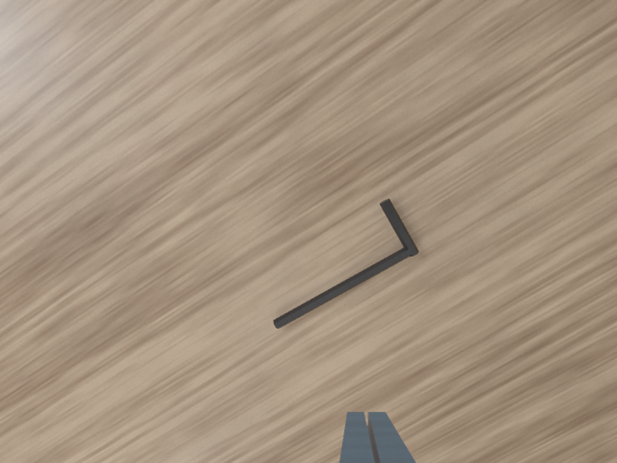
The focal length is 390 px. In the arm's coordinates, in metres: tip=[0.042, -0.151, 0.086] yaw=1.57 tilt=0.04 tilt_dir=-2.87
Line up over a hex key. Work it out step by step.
Hex key: pixel (362, 275)
Where the gripper would land: (339, 270)
Gap right in the picture ≈ 0.012 m
Gap up in the picture ≈ -0.001 m
Picture right, in the arm's axes = (cos(yaw), sin(yaw)) = (cos(1.57), sin(1.57)) = (0.001, 1.000)
Picture up, in the arm's axes = (-sin(yaw), cos(yaw)) = (-1.000, 0.001)
Move = gap right · picture right + gap up · picture up = 0.012 · (0.001, 1.000) + (-0.001) · (-1.000, 0.001) = (0.001, 0.012) m
Target = tip + move = (0.042, -0.151) + (0.001, 0.012) = (0.043, -0.139) m
Distance to move = √(0.001² + 0.012²) = 0.012 m
Lined up already (within 0.02 m)? 0.012 < 0.02, so yes
